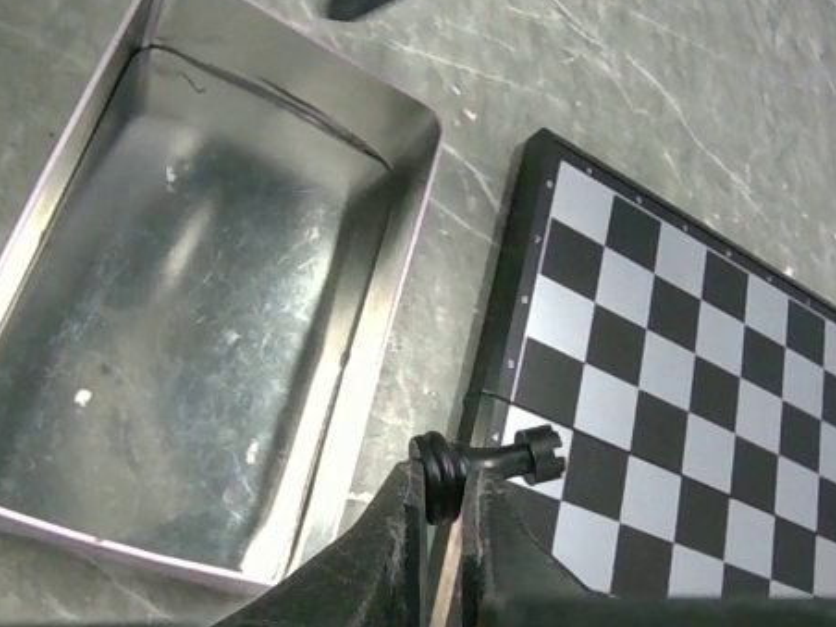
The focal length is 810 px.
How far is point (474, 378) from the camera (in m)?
0.342
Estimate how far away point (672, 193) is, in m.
0.446
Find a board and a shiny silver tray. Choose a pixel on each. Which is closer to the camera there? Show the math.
Board: at (716, 391), depth ≈ 40.0 cm
Shiny silver tray: at (145, 420), depth ≈ 27.4 cm
Compare the depths: 27.4 < 40.0
Closer to the camera: shiny silver tray
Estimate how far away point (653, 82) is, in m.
0.462
